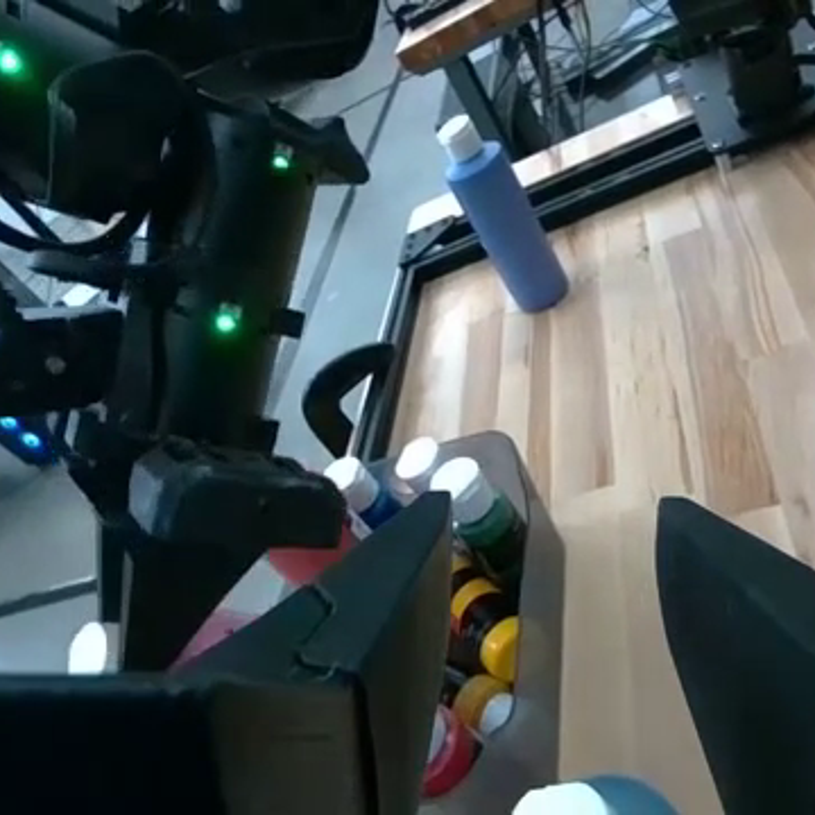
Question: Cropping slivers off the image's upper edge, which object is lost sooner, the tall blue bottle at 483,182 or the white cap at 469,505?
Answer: The tall blue bottle.

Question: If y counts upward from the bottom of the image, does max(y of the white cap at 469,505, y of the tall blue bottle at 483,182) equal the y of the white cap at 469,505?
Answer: No.

